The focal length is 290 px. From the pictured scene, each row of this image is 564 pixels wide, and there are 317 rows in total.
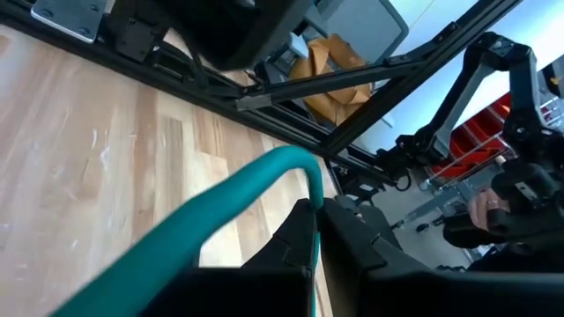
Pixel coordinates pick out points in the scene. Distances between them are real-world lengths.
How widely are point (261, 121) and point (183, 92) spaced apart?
0.124 meters

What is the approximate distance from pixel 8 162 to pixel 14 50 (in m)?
0.125

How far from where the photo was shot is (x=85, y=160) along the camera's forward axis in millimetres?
236

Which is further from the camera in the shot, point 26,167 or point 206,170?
point 206,170

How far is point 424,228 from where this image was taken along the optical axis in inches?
111.08

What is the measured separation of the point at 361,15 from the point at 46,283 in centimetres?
152.7

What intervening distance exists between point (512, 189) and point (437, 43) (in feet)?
0.740

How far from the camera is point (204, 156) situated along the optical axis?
33.6 centimetres

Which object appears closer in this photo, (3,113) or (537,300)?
(537,300)

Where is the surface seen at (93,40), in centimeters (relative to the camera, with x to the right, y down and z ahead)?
(-20.0, -12.7, 29.5)

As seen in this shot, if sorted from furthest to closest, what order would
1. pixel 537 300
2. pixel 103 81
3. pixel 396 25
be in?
pixel 396 25, pixel 103 81, pixel 537 300

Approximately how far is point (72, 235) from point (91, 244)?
1.3cm

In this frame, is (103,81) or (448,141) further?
(448,141)

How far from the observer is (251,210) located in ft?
1.093

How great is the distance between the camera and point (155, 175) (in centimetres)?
27.3

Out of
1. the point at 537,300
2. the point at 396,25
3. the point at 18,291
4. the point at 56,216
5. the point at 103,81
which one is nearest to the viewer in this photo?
the point at 537,300

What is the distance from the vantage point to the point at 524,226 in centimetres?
33.4

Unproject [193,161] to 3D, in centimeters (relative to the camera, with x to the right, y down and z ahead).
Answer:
(-10.2, 0.0, 31.8)

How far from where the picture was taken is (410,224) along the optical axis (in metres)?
2.797

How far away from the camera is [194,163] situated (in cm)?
31.7

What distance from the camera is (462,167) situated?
3.710 meters

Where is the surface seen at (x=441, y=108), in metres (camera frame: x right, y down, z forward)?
(0.330, -0.110, 0.594)

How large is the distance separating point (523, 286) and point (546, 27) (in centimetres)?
319.4
